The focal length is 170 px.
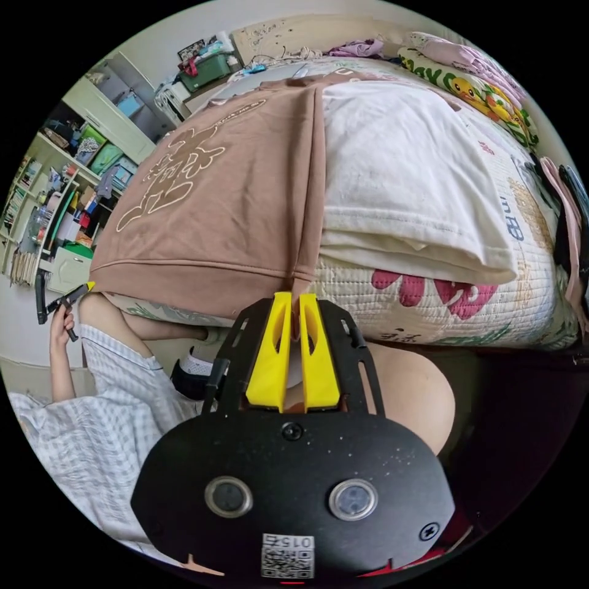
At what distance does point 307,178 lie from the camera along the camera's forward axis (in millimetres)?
157

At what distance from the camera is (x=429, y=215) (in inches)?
4.62

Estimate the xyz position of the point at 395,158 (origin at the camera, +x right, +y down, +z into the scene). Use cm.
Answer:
(10.8, -14.7, 12.9)

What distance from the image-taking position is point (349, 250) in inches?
6.41

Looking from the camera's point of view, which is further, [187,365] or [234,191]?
[187,365]

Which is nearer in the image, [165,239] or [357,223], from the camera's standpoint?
[357,223]

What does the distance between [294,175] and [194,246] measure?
151 mm

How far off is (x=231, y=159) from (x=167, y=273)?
0.212 metres

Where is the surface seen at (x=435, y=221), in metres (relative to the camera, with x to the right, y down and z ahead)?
(0.128, -0.068, 0.115)

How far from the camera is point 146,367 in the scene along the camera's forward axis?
33.0 cm

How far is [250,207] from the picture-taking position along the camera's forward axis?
0.600 feet

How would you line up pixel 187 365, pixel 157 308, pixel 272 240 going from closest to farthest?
pixel 272 240 → pixel 157 308 → pixel 187 365

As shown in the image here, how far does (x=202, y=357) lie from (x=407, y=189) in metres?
0.560

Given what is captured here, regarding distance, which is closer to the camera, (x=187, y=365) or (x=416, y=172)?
(x=416, y=172)

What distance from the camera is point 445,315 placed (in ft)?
0.521

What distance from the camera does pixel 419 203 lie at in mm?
121

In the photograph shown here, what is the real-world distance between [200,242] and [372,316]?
0.236m

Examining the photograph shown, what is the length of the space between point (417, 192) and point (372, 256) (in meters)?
0.080

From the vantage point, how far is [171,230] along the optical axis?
21.5cm

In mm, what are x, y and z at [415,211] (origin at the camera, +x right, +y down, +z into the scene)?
(110, -78, 122)

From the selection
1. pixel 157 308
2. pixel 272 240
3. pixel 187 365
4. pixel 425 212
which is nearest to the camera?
pixel 425 212

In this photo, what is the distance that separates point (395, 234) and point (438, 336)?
6.76 inches

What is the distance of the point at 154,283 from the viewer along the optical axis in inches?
8.92
